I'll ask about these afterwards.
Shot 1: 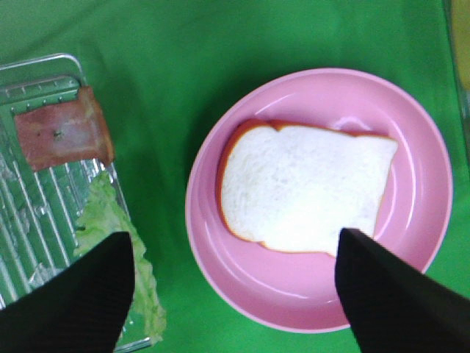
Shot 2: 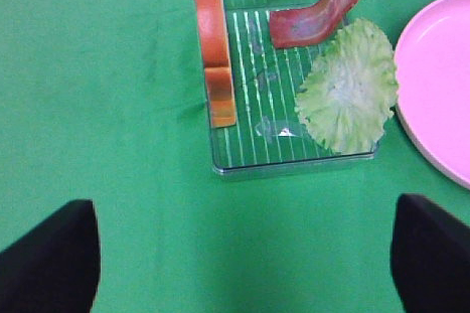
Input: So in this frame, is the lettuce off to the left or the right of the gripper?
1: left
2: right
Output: 2
